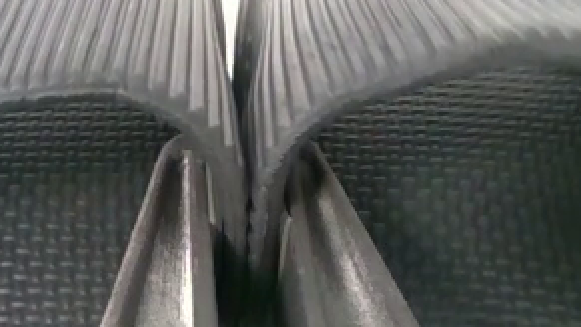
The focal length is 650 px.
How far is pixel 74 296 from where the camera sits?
3.81 inches

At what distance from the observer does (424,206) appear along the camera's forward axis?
0.11 metres

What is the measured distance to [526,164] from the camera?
0.12 m

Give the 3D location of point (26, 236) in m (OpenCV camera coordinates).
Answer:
(-0.043, 0.012, 0.101)

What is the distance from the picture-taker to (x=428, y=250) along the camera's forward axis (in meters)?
0.11

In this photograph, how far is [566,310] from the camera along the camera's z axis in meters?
0.11

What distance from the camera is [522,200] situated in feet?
0.39

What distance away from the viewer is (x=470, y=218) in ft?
0.38

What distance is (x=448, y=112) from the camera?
123mm

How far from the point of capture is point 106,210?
105 mm

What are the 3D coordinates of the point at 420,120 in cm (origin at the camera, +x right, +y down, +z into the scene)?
(2.2, -0.8, 12.2)

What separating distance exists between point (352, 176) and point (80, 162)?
47mm

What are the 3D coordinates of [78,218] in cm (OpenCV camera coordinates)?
(-3.5, 0.9, 10.3)

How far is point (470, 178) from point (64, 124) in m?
0.07
